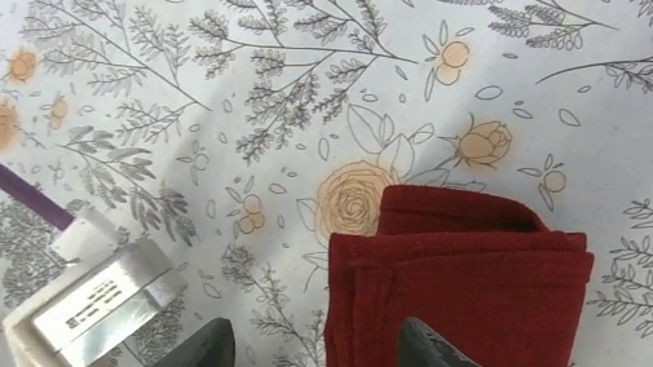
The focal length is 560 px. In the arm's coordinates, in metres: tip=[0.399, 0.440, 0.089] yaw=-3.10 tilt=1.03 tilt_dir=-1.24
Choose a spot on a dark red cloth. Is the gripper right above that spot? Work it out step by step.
Dark red cloth: at (462, 265)
Spot straight below the gripper: (366, 327)
Gap right in the picture ≈ 0.031 m
Gap up in the picture ≈ 0.020 m
Picture right, in the arm's axes = (cos(yaw), sin(yaw)) = (cos(-3.10), sin(-3.10)) = (-0.999, -0.042)
Picture up, in the arm's axes = (-sin(yaw), cos(yaw)) = (0.042, -0.999)
Move = gap right * picture right + gap up * picture up = 0.031 * (-0.999, -0.042) + 0.020 * (0.042, -0.999) = (-0.030, -0.021) m
Goal = tip + move = (0.399, 0.440) + (-0.030, -0.021) = (0.369, 0.419) m
Distance to move = sqrt((-0.030)^2 + (-0.021)^2) = 0.037 m
Lined up (within 0.02 m)? 0.037 >= 0.02, so no
